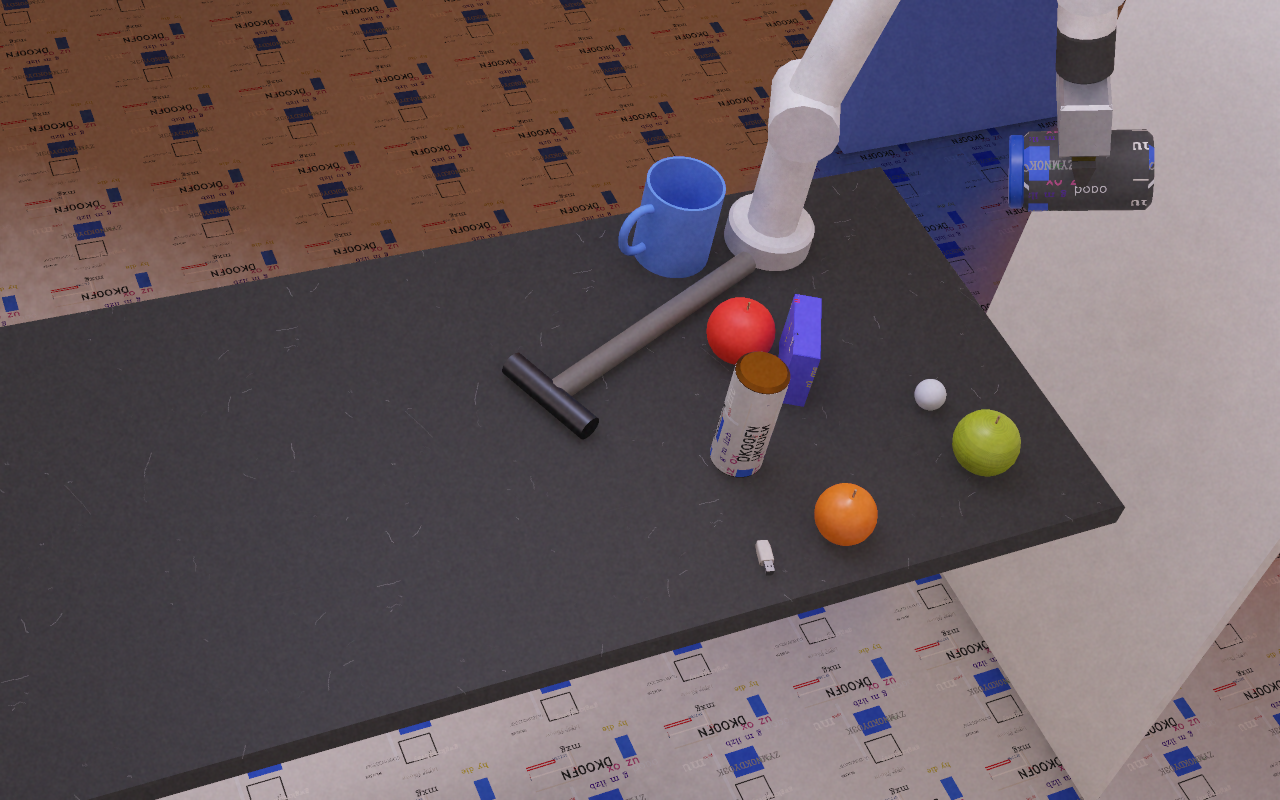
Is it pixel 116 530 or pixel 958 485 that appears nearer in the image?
pixel 116 530

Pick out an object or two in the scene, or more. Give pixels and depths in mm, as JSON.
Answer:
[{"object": "ball", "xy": [930, 394], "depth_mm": 1794}, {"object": "plug", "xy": [765, 556], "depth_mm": 1644}]

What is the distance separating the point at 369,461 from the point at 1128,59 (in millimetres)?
1032

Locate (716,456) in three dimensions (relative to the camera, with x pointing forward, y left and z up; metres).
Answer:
(1.707, -0.075, -0.055)

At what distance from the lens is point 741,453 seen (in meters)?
1.683

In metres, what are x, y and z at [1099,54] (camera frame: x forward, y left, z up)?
(1.700, -0.448, 0.337)

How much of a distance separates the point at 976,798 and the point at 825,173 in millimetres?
1293

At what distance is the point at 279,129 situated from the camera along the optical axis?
3105mm

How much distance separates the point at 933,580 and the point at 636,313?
1.018 metres

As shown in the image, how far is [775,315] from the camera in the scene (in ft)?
6.146

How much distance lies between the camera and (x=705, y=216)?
1826 mm

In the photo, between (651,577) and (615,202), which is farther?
(615,202)

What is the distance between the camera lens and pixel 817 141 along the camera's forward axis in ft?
5.847

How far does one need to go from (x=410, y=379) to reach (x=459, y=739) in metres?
0.795

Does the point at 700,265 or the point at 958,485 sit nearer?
the point at 958,485

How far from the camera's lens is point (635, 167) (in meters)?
3.192

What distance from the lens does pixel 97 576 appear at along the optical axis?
1.525m

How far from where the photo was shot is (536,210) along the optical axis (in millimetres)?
3074
